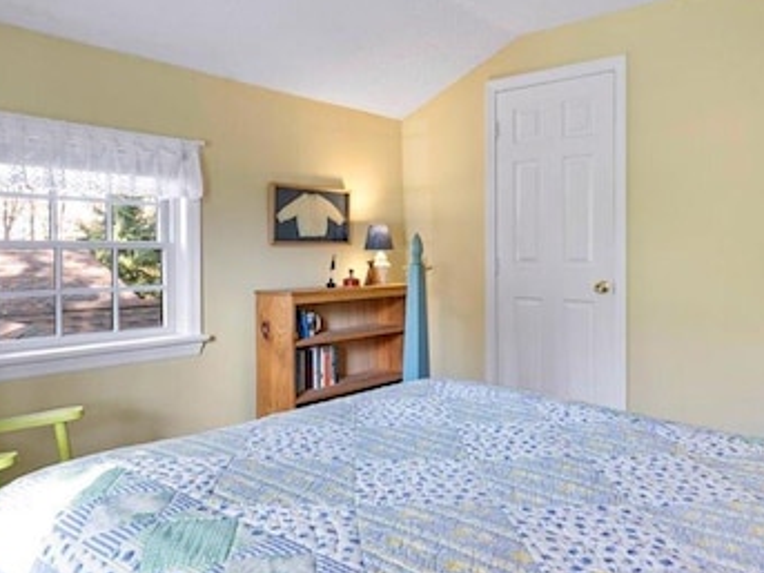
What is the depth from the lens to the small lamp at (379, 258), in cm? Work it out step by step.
Edges: (378, 223), (378, 285)
True size parallel to the image plane ≈ 36.3 cm
Size in pixels = 285 - 223 = 62 px
Focal length ≈ 670 px
Distance from the camera = focal length × true size / size in pixels = 670 × 36.3 / 62 = 392.3 cm
